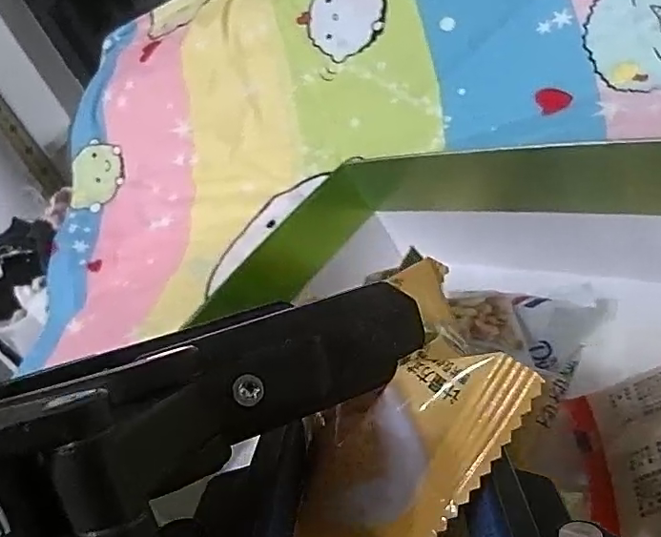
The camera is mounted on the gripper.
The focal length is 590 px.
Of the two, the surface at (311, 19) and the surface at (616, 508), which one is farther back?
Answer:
the surface at (311, 19)
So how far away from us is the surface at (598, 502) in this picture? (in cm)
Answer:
16.1 centimeters
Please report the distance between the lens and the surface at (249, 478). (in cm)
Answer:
9.5 centimeters
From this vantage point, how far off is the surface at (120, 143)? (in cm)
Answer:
59.2 centimeters
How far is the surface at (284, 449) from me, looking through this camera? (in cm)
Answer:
10.4 centimeters
